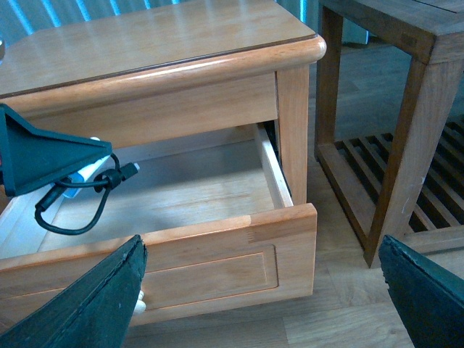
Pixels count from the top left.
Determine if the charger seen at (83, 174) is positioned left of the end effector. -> Yes
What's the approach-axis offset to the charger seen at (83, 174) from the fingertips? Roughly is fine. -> 14cm in the pointing direction.
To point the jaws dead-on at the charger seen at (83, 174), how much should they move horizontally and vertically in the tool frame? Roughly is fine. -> You'd move 13cm left and 5cm down.
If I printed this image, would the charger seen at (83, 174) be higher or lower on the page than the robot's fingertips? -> The charger seen at (83, 174) is higher in the image.
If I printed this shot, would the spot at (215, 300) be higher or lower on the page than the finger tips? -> The spot at (215, 300) is lower in the shot.
